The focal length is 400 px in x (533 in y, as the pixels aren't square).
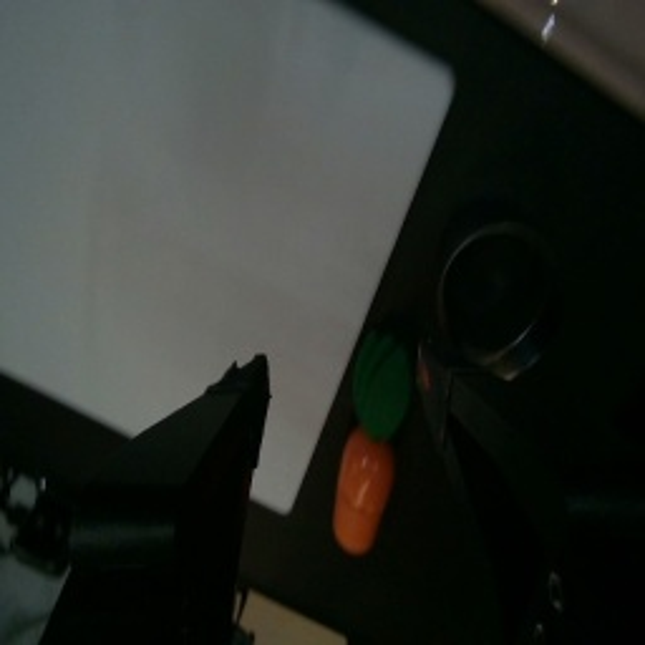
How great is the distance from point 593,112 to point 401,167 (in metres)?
0.096

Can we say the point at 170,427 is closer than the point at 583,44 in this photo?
Yes

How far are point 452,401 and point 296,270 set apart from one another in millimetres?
164

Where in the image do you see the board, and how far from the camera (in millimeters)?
(202,228), 267 millimeters

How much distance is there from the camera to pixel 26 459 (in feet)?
1.321

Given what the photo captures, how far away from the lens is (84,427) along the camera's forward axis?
370mm

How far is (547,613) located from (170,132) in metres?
0.256

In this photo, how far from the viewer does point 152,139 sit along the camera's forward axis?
251 mm

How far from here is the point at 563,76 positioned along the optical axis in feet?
0.636

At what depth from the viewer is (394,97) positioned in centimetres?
21.1

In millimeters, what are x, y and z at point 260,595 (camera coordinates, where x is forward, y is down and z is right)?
(417, 217, -65)

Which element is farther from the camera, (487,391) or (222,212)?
(222,212)

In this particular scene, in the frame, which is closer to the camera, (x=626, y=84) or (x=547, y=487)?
(x=547, y=487)

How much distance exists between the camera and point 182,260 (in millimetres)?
280

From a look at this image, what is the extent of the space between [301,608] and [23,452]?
30.9cm

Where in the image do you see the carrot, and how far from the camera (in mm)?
(366, 487), 276 mm

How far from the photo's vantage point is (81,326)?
0.325 m

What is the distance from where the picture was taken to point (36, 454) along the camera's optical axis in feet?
1.303

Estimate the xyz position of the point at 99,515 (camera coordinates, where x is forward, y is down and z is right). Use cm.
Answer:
(7.1, 2.6, -4.0)
